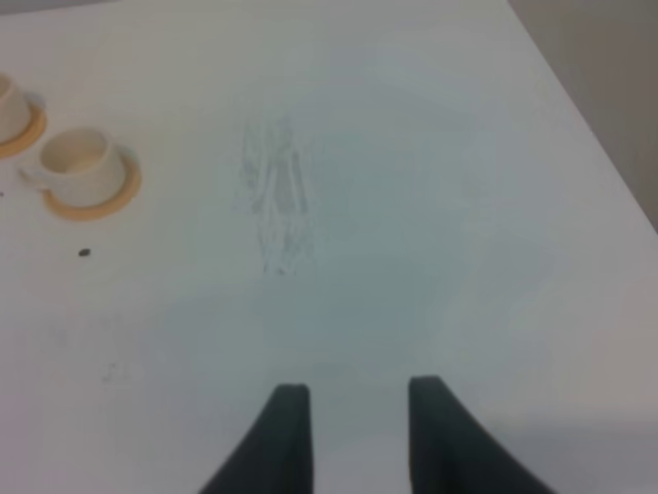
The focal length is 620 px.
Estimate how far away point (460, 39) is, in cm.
60.6
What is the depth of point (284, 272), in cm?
43.6
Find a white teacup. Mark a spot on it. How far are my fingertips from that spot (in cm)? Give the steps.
Where the fingertips would meet: at (351, 410), depth ≈ 12.0 cm
White teacup: at (78, 165), depth ≈ 48.4 cm
Forward = object depth - fingertip depth = 48.4 - 12.0 = 36.4 cm
Right of the fingertips ≈ -19.7 cm
Down from the fingertips ≈ -9.7 cm
Total distance = √(forward² + right² + down²) = √(36.4² + (-19.7)² + (-9.7)²) = 42.5 cm
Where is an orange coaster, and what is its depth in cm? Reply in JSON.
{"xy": [37, 122], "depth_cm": 53.6}
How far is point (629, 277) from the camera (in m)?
0.425
